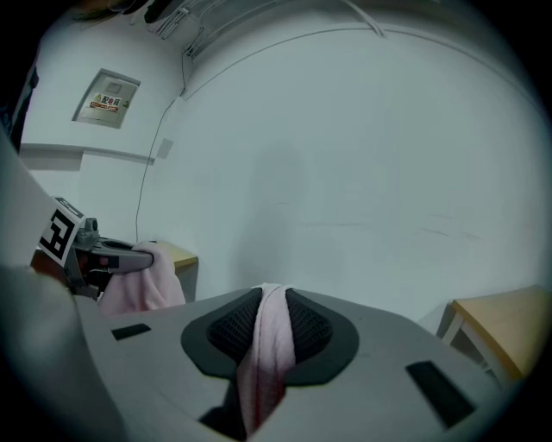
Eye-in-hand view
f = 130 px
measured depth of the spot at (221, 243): 25.0 inches
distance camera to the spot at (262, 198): 20.0 inches
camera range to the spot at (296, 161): 17.2 inches
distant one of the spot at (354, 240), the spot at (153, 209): The spot at (153, 209)
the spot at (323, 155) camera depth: 15.4 inches
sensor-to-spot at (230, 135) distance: 22.4 inches
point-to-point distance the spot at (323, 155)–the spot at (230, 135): 18.5 inches
